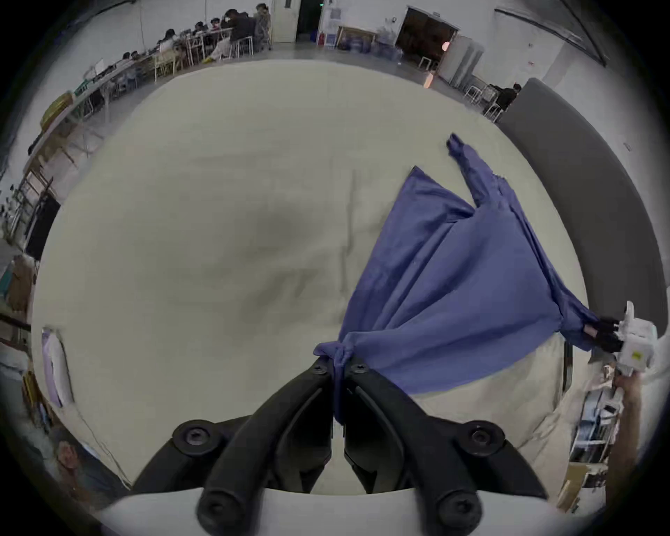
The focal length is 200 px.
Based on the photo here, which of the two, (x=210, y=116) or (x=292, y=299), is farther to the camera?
(x=210, y=116)

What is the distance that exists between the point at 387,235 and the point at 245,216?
0.184 meters

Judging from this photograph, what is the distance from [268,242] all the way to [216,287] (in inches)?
3.17

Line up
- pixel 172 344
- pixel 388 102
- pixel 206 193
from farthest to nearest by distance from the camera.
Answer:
pixel 388 102 > pixel 206 193 > pixel 172 344

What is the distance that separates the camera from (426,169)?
33.6 centimetres

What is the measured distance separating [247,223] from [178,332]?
0.510 feet

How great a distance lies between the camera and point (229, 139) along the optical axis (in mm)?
287

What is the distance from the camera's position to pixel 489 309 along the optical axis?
0.726 ft

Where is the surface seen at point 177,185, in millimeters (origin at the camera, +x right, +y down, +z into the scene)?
(-253, -133, 235)

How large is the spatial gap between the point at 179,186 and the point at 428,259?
389 mm

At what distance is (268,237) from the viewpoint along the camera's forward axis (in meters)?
0.228

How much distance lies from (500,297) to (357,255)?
0.743ft

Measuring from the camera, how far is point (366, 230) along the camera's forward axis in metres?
0.250

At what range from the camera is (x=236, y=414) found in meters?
0.152

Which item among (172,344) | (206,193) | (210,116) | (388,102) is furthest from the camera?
(388,102)

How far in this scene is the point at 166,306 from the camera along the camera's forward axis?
17.5 cm

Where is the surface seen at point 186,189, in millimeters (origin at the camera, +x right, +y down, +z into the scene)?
(-229, -122, 235)

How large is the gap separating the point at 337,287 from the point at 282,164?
211mm

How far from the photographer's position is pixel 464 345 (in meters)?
0.211

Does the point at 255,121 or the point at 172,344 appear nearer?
the point at 172,344

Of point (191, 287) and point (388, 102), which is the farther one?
point (388, 102)

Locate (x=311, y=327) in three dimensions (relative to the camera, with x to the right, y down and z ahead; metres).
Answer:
(-0.025, 0.061, 0.200)

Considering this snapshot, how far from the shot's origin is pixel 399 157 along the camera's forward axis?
33.3 centimetres
